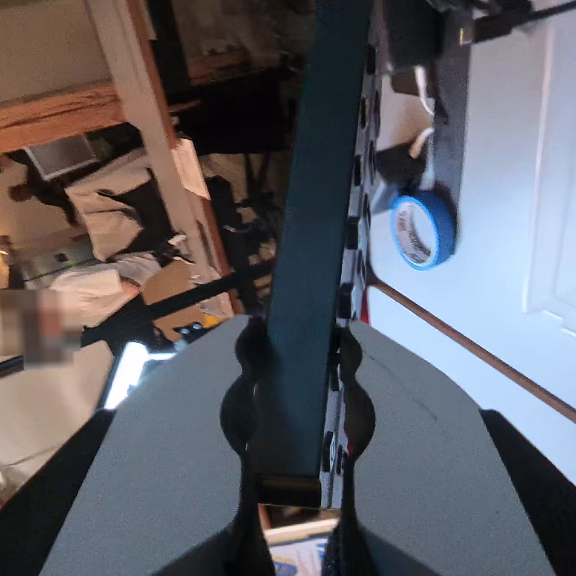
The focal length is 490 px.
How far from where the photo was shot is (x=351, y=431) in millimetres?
100

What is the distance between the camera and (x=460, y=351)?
2.043ft

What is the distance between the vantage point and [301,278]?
0.14 m

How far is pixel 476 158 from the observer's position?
0.52 metres

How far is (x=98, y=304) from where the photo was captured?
9.936 ft

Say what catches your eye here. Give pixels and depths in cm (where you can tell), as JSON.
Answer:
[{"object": "black USB plug", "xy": [495, 25]}, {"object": "clear tray", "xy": [558, 132]}, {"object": "long dark multi-port hub", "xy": [319, 170], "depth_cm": 15.2}, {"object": "blue tape roll", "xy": [422, 230], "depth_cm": 63.1}]

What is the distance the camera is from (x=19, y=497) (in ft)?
0.24

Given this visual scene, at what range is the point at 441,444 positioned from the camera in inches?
3.19

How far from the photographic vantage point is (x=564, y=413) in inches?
19.24
